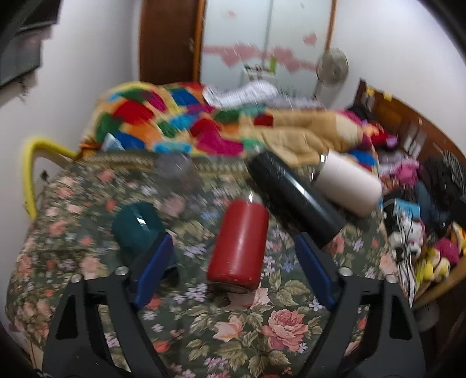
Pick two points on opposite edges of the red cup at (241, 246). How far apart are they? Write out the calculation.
Physical size ≈ 5.5 cm
Edges: (216, 239), (264, 253)
Size in pixels = √((264 - 216)² + (253 - 239)²) = 50 px
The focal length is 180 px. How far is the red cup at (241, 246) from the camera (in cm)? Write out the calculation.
Distance from the camera = focal length × physical size / size in pixels = 180 × 5.5 / 50 = 19.8 cm
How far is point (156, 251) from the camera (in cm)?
8.3
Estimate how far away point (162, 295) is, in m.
0.174
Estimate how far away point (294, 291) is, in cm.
19.0
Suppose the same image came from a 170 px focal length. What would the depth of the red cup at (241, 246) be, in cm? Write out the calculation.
Distance from the camera = focal length × physical size / size in pixels = 170 × 5.5 / 50 = 18.7 cm
